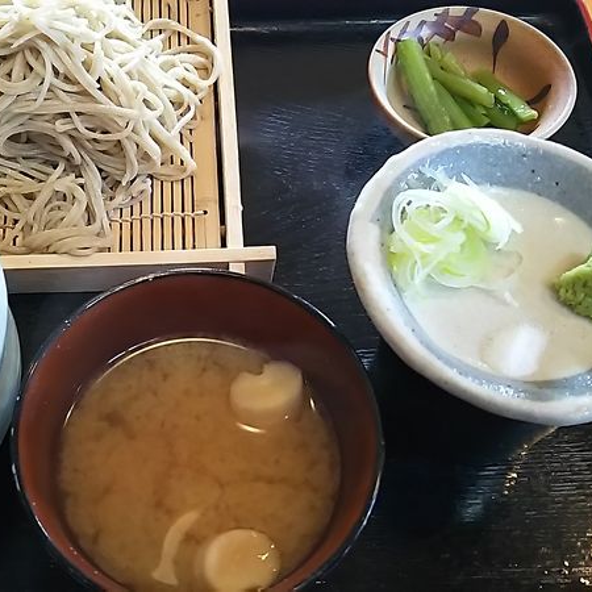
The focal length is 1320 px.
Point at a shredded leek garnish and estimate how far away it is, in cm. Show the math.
Location: (447, 234)
Opposite edges: (386, 242), (520, 225)
Apparent size = sqrt((520 - 386)**2 + (242 - 225)**2) = 135 px
Real size ~ 5.0 cm
Distance from the camera = focal length * real size / apparent size = 1320 * 5.0 / 135 = 48.9 cm
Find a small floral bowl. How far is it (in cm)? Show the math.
Location: (478, 51)
Opposite edges: (370, 54), (572, 73)
Apparent size = sqrt((572 - 370)**2 + (73 - 54)**2) = 203 px
Real size ~ 9.0 cm
Distance from the camera = focal length * real size / apparent size = 1320 * 9.0 / 203 = 58.5 cm
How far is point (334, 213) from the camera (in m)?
0.547
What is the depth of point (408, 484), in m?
0.472
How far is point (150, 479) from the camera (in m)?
0.450
